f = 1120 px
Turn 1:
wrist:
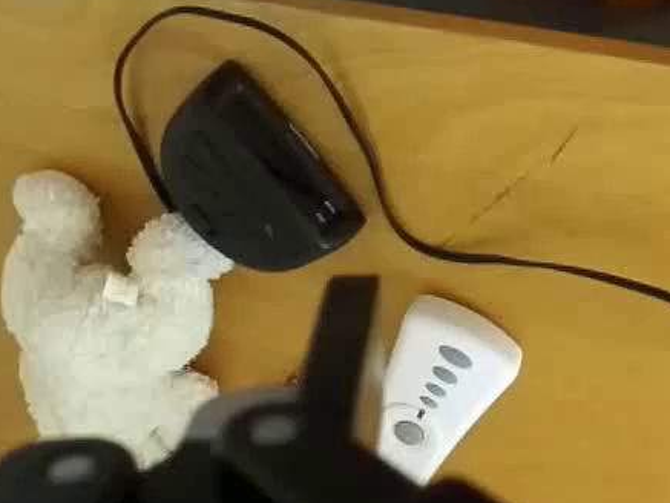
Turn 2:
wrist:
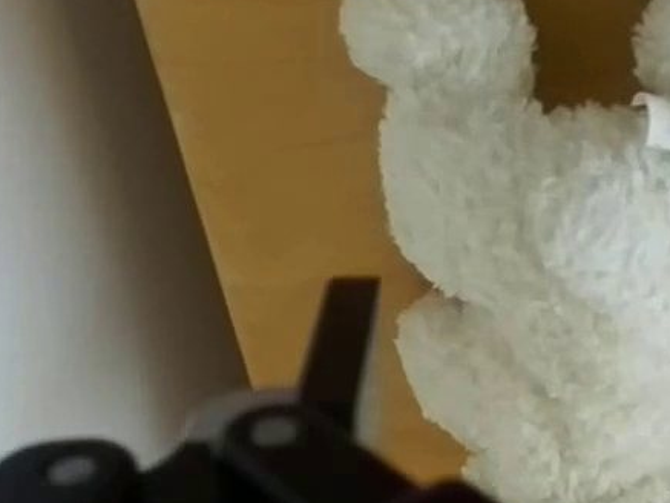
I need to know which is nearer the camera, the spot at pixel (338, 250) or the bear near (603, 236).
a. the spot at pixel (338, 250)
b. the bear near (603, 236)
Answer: b.
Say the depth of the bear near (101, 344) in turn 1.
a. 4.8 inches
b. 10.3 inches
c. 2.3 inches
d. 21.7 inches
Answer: d.
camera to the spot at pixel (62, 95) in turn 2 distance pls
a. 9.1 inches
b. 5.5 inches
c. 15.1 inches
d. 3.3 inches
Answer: c.
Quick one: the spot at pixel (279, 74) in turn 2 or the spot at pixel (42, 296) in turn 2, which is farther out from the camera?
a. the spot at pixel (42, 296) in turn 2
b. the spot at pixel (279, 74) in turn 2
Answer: a.
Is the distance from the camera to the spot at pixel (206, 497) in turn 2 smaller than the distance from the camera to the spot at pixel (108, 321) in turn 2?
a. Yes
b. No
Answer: a.
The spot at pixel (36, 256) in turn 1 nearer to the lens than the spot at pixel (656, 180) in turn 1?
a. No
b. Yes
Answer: a.
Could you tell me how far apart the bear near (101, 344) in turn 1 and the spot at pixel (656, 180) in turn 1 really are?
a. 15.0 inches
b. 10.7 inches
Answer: b.
